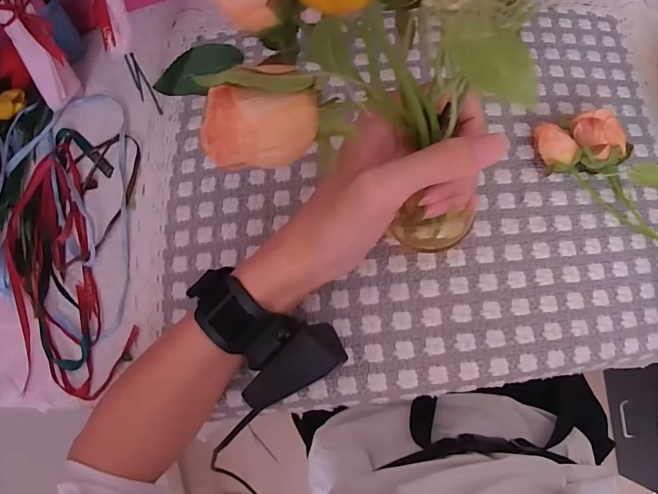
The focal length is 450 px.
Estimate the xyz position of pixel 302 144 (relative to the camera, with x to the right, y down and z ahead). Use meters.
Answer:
(-0.012, -0.039, 0.172)

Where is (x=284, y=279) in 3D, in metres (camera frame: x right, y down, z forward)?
(-0.025, 0.017, 0.244)

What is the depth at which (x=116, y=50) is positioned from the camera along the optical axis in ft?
1.069

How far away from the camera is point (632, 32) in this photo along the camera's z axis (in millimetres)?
324

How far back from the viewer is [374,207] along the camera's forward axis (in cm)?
20.5

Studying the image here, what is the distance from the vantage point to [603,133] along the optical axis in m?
0.269

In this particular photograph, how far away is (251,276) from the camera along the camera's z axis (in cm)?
25.0

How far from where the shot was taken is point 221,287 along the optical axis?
24.9 centimetres

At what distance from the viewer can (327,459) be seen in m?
0.532

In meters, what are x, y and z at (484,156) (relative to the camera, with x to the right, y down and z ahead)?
(0.072, -0.044, 0.200)

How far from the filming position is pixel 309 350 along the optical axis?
0.844 feet

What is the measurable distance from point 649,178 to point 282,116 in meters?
0.268

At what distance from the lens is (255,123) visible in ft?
0.512
